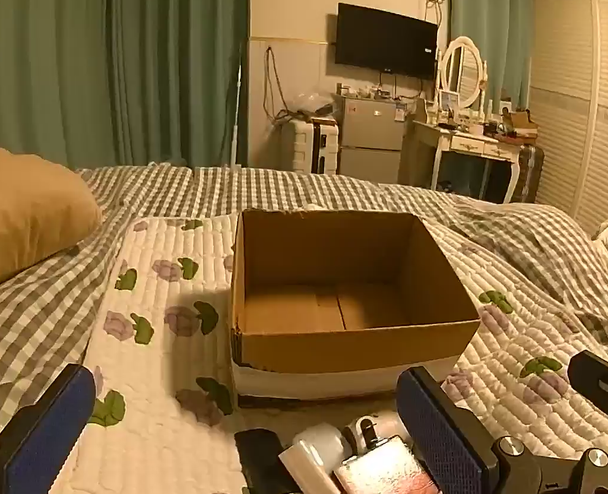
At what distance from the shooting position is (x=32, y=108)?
3.564 feet

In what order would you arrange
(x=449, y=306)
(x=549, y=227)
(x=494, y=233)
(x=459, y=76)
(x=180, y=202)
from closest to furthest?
1. (x=449, y=306)
2. (x=549, y=227)
3. (x=494, y=233)
4. (x=180, y=202)
5. (x=459, y=76)

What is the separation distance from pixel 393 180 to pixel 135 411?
2233 mm

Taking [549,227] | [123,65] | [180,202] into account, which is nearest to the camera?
[549,227]

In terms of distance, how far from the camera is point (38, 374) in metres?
0.19

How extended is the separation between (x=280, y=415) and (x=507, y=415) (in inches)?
8.70

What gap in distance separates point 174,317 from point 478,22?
9.429ft

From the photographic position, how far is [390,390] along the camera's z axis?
32.1 centimetres

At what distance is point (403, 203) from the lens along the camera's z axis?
0.74m

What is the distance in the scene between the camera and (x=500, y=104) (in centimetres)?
239.4

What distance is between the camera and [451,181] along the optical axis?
2.50 m

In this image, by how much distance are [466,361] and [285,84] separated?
2.21 metres

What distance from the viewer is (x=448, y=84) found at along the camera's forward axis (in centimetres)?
229.5

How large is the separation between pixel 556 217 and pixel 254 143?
2104 millimetres

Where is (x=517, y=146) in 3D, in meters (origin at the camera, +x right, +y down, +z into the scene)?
(1.516, -0.701, 2.175)

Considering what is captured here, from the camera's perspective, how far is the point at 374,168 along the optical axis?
2194mm

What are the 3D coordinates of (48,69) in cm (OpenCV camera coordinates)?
(-106.9, -80.7, 117.0)

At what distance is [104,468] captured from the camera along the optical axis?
0.16m

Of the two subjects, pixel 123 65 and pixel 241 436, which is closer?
pixel 241 436

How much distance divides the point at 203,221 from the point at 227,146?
192.0 centimetres

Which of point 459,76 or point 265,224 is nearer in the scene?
point 265,224

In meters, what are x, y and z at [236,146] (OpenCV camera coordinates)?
(-0.432, -0.664, 2.311)
